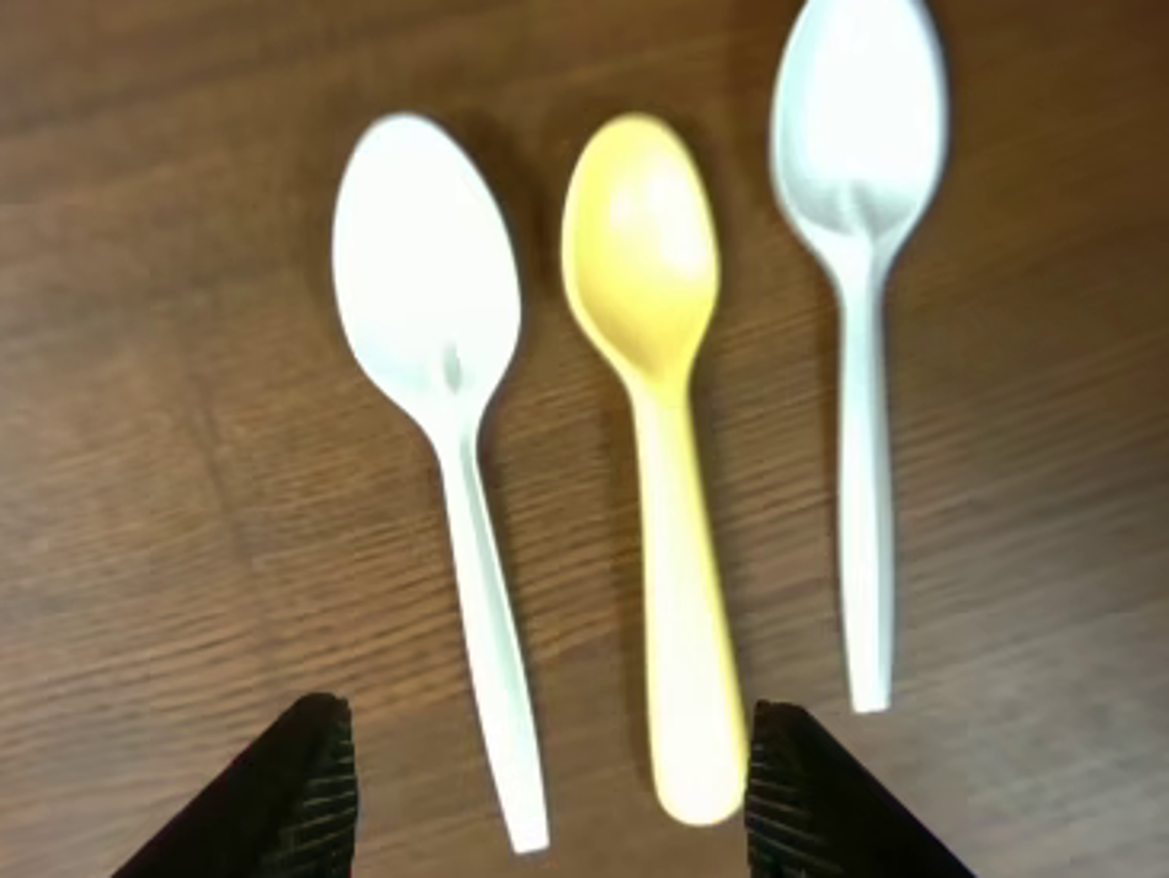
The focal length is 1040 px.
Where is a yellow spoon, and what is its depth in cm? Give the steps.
Pixel: (640, 260)
Edge pixels: (631, 116), (671, 814)
Span in pixels = √((671 - 631)² + (814 - 116)²) = 699 px
Actual span ≈ 15.9 cm
Distance from the camera = focal length · actual span / span in pixels = 1040 · 15.9 / 699 = 23.7 cm
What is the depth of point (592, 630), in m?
0.24
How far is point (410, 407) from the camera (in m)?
0.22
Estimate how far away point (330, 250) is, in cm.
22.4
